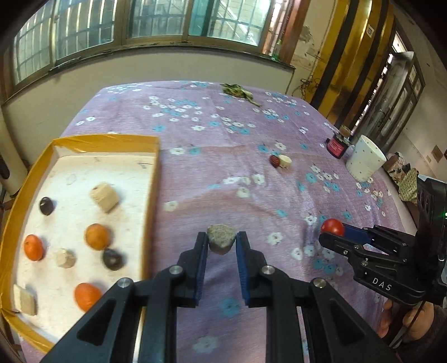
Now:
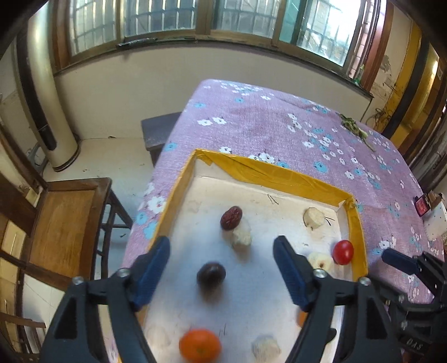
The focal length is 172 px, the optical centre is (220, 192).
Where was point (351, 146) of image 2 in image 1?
[221, 106]
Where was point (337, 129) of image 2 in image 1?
[211, 96]
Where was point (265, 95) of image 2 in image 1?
[138, 88]
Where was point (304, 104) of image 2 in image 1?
[181, 85]
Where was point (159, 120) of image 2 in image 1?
hidden
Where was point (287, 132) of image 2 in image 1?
[140, 111]
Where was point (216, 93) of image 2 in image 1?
[100, 98]
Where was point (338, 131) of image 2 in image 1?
[211, 97]
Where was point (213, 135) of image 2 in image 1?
[80, 130]
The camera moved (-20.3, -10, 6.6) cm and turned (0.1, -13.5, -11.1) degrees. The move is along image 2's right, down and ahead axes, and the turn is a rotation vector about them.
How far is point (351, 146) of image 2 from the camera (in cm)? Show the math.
In image 1: (221, 106)
Lens distortion: too large to triangulate
Depth by eye ≈ 34.8 cm
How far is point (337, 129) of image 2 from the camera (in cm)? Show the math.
In image 1: (211, 96)
Lens distortion: too large to triangulate
Depth by eye ≈ 38.9 cm
